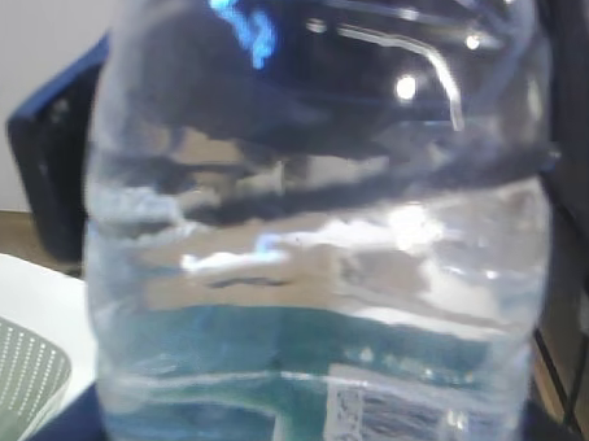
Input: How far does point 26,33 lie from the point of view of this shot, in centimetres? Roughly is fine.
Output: 198 centimetres
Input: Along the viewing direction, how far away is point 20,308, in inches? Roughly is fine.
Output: 29 inches
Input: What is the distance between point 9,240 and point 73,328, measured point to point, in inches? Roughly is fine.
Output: 61 inches
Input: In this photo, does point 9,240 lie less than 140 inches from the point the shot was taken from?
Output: yes
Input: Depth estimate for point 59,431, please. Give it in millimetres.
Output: 83 millimetres
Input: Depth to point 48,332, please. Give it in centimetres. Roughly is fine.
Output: 72 centimetres
